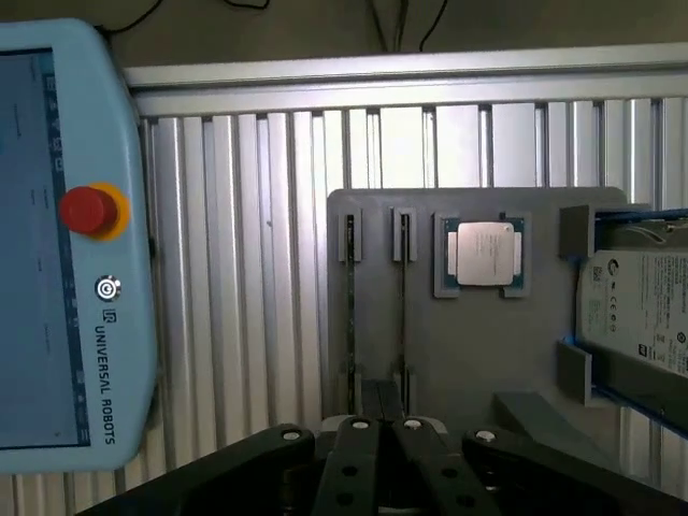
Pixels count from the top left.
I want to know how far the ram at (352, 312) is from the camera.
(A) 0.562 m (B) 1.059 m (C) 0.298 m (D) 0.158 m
C
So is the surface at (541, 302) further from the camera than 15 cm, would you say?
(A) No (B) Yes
B
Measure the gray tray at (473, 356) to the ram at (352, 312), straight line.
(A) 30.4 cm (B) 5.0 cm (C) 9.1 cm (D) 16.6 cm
C
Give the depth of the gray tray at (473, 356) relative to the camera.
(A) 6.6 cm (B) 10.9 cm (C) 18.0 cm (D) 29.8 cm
D
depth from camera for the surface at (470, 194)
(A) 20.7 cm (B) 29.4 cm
B
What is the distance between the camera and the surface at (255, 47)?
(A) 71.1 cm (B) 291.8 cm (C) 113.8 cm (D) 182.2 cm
C
